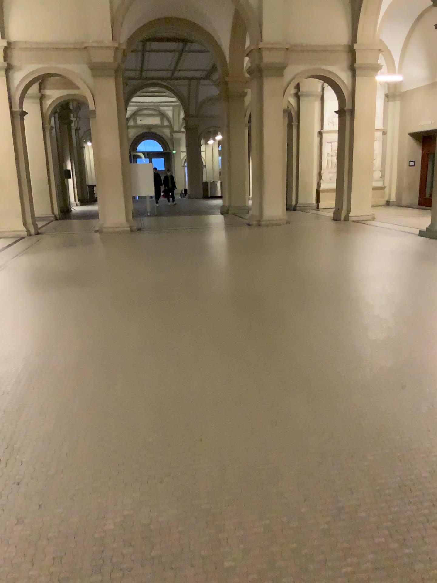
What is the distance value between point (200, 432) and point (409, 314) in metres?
3.05

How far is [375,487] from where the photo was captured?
7.59 feet

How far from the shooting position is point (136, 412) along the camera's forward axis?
3094 mm

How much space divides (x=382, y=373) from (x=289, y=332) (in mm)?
1149

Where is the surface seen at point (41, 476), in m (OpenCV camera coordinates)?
(-0.90, 0.97, 2.47)

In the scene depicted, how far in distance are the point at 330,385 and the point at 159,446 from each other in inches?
53.2

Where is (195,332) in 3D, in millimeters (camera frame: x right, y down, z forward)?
(-212, 460, 4688)

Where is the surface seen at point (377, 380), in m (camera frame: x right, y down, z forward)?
(1.15, 0.69, 3.48)

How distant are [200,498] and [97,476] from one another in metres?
0.56

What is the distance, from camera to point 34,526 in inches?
83.6

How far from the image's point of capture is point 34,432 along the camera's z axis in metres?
2.89

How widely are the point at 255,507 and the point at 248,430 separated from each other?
678 mm

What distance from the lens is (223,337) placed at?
4.54 m

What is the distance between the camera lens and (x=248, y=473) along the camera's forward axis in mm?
2434

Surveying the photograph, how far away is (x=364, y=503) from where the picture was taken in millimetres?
2205

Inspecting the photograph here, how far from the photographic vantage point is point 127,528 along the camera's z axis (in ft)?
6.83

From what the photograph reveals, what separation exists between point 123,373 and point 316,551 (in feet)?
7.07

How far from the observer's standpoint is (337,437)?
2.75 metres
